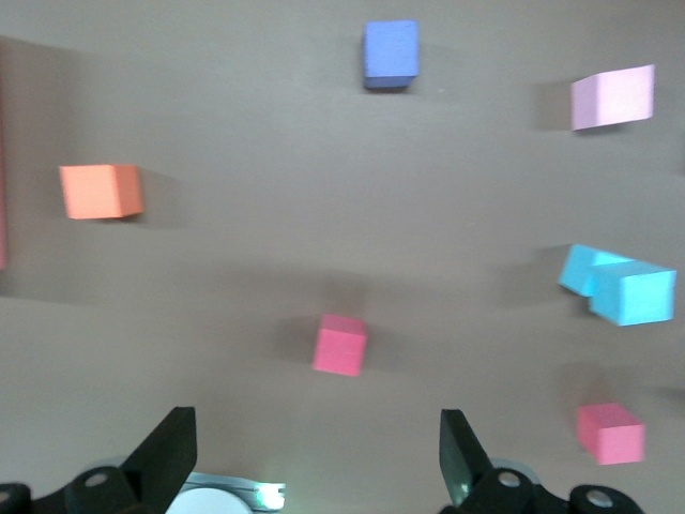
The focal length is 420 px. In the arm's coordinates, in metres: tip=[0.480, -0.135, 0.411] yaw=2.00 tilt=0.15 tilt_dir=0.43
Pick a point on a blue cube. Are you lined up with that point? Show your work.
Blue cube: at (391, 42)
Where the gripper would land: (337, 233)
Error right in the picture ~ 0.066 m
Error up in the picture ~ 0.227 m
Picture right, in the arm's axes = (cos(yaw), sin(yaw)) = (cos(2.00), sin(2.00)) = (-0.416, 0.909)
Picture up, in the arm's axes = (-sin(yaw), cos(yaw)) = (-0.909, -0.416)
Move = error right * picture right + error up * picture up = 0.066 * (-0.416, 0.909) + 0.227 * (-0.909, -0.416) = (-0.234, -0.034) m
New position = tip + move = (0.480, -0.135) + (-0.234, -0.034) = (0.246, -0.169) m
Distance to move = sqrt((-0.234)**2 + (-0.034)**2) = 0.236 m
Lined up (within 0.02 m)? 0.236 >= 0.02, so no
